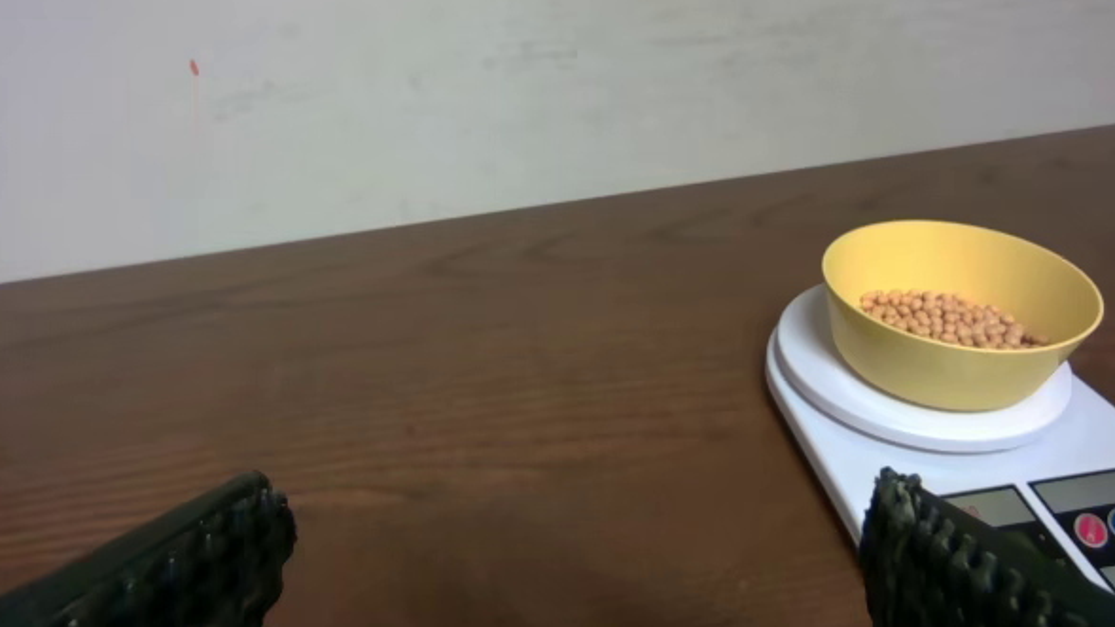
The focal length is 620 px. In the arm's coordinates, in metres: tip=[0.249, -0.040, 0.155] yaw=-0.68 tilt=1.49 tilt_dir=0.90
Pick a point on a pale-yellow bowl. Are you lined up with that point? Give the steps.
Pale-yellow bowl: at (928, 256)
Going straight down, the gripper lands: below the image
Offset right in the image ≈ 0.183 m
Offset up in the image ≈ 0.235 m
Image right, in the arm's axes = (cos(yaw), sin(yaw)) = (cos(-0.68), sin(-0.68)) = (0.778, -0.629)
Image up, in the arm's axes = (-sin(yaw), cos(yaw)) = (0.629, 0.778)
Move = offset right * image right + offset up * image up = 0.183 * (0.778, -0.629) + 0.235 * (0.629, 0.778) = (0.290, 0.068) m
Target = tip + move = (0.249, -0.040) + (0.290, 0.068) = (0.539, 0.028) m
Length of the move = sqrt(0.290^2 + 0.068^2) = 0.298 m
Lined up (within 0.02 m)? 0.298 >= 0.02, so no
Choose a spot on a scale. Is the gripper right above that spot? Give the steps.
Scale: at (1045, 466)
Going straight down, the gripper lands: below the image
Offset right in the image ≈ 0.195 m
Offset up in the image ≈ 0.129 m
Image right, in the arm's axes = (cos(yaw), sin(yaw)) = (cos(-0.68), sin(-0.68)) = (0.778, -0.629)
Image up, in the arm's axes = (-sin(yaw), cos(yaw)) = (0.629, 0.778)
Move = offset right * image right + offset up * image up = 0.195 * (0.778, -0.629) + 0.129 * (0.629, 0.778) = (0.233, -0.022) m
Target = tip + move = (0.249, -0.040) + (0.233, -0.022) = (0.482, -0.062) m
Length of the move = sqrt(0.233^2 + (-0.022)^2) = 0.234 m
Lined up (within 0.02 m)? 0.234 >= 0.02, so no
